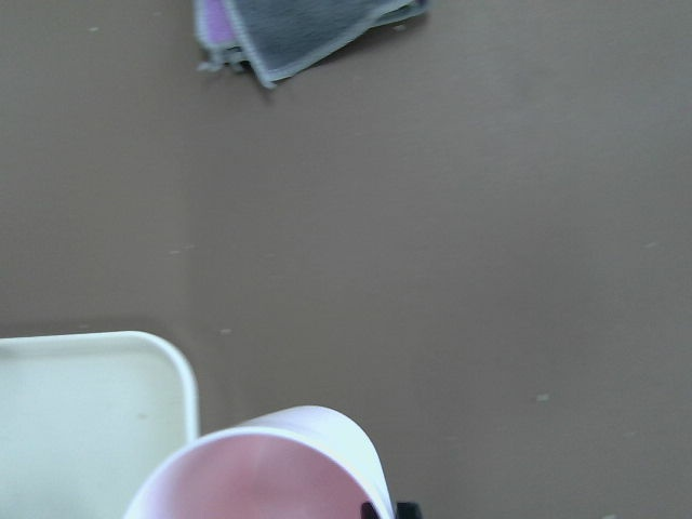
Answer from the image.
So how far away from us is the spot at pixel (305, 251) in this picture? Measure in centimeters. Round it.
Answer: 27
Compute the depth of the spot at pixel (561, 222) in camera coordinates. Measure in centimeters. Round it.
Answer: 25
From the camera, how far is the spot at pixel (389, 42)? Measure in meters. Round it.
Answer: 0.28
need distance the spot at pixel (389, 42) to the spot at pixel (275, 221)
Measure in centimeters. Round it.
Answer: 12
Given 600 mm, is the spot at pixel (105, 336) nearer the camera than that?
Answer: yes
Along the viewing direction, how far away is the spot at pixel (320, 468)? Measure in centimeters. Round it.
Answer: 23
